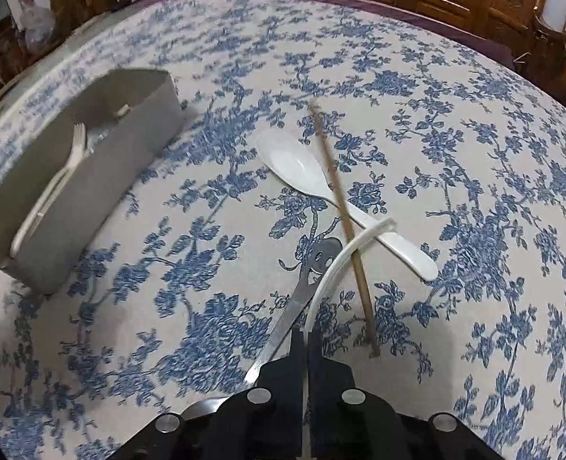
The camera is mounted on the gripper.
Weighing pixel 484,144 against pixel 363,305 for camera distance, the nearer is pixel 363,305.
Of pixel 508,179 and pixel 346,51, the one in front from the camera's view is pixel 508,179.
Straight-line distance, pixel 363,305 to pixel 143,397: 146 mm.
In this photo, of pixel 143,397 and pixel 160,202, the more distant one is pixel 160,202.
